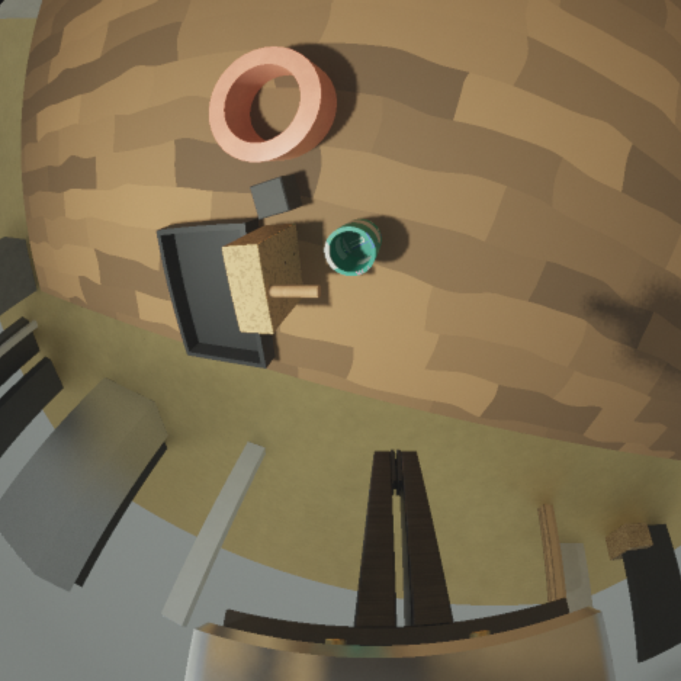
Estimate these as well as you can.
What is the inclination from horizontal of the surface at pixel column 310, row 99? 0 degrees
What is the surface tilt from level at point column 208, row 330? 0 degrees
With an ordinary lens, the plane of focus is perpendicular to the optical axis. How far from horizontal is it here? 35 degrees
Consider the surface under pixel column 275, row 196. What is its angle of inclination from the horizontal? 0 degrees
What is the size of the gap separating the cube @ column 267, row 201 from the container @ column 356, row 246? 4.7 centimeters
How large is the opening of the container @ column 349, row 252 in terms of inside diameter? 3.8 centimeters
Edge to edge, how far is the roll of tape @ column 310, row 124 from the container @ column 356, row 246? 8.2 centimeters
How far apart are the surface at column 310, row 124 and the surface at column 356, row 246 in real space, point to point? 13.0 centimeters
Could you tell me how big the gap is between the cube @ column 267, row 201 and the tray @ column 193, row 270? 2.0 centimeters
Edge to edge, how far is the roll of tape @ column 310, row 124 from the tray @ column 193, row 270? 6.6 centimeters
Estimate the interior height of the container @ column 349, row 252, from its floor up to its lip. 4.4 centimeters
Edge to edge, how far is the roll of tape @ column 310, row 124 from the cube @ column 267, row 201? 1.7 centimeters
